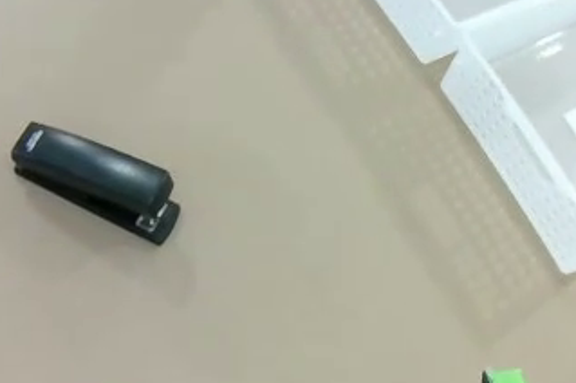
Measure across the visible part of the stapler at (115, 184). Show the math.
True size ≈ 12.1 cm
Endpoints: (20, 137), (177, 215)
Size in the image = √((177 − 20)² + (215 − 137)²) = 175 px
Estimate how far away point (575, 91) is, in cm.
56.5
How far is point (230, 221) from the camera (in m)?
0.467
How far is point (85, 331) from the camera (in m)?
0.424
